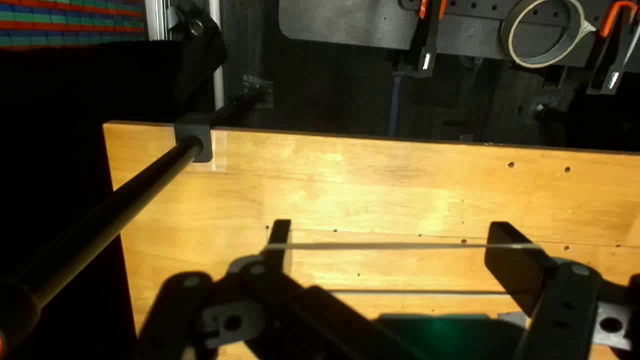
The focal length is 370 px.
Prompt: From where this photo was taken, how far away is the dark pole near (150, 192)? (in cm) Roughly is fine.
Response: 39

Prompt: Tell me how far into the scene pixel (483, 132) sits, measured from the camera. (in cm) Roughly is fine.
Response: 120

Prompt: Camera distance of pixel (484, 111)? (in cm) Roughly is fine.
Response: 117

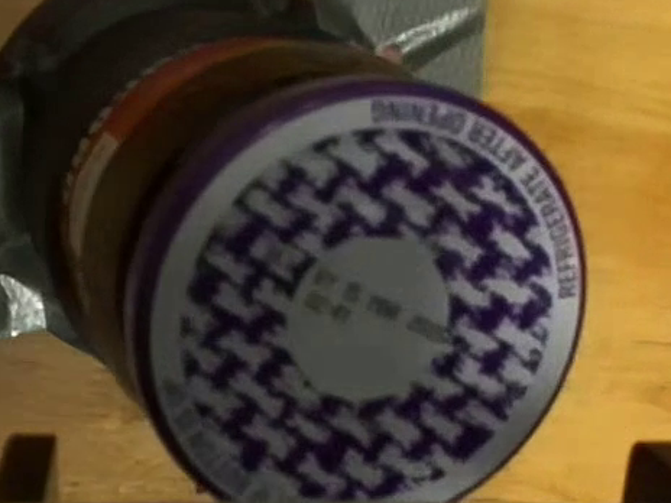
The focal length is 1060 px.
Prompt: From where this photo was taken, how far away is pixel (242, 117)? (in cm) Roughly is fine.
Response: 14

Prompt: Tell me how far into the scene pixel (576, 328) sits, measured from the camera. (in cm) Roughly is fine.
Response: 16

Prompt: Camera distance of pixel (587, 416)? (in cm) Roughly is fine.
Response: 34

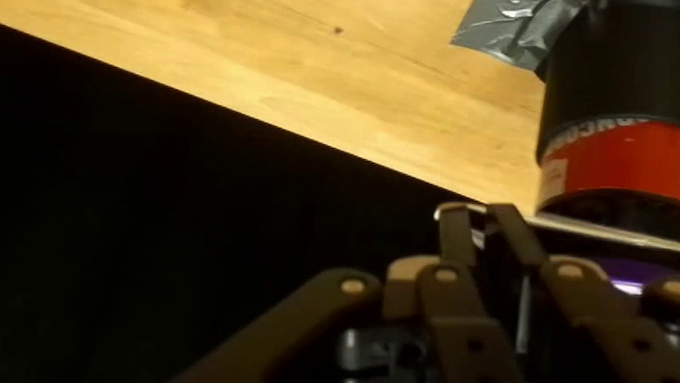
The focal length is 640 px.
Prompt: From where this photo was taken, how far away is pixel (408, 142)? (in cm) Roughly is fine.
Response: 47

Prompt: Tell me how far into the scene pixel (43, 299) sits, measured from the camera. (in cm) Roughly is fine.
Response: 51

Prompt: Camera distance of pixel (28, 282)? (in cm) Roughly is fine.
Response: 51

